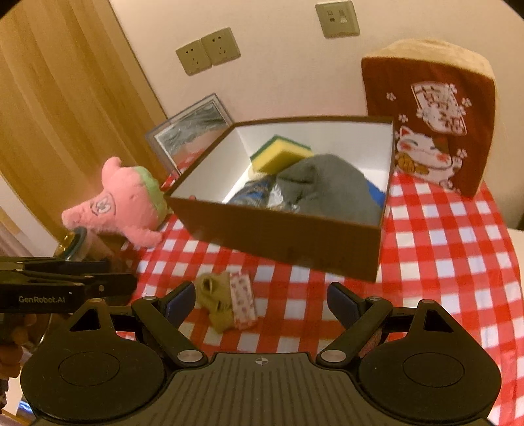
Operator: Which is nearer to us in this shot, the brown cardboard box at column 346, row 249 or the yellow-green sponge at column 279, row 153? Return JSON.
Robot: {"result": "brown cardboard box"}
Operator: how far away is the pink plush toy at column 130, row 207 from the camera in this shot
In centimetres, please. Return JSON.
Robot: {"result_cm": 44.4}
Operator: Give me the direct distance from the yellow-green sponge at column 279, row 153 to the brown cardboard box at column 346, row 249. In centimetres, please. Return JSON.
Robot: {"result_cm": 20.2}
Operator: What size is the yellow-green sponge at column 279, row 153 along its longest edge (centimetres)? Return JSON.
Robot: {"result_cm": 9.1}
